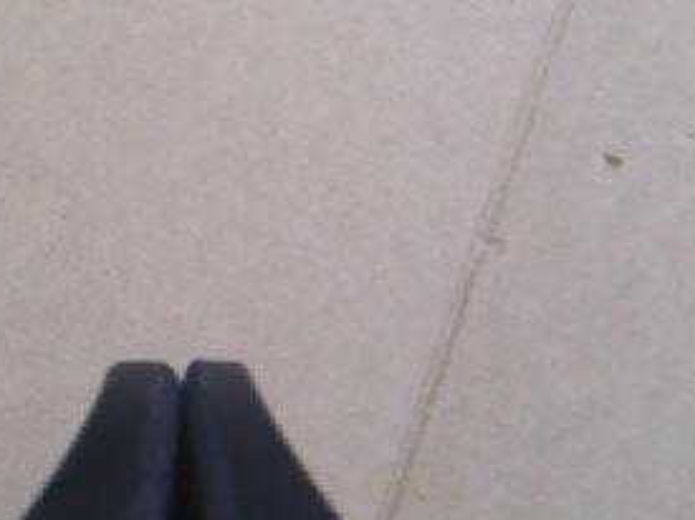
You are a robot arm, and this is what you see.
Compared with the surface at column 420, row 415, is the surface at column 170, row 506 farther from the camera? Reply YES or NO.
NO.
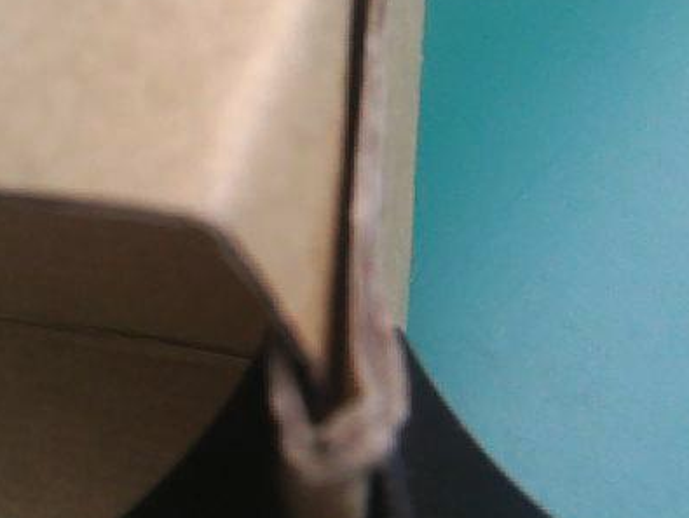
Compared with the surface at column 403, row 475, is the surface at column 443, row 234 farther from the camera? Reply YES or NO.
YES.
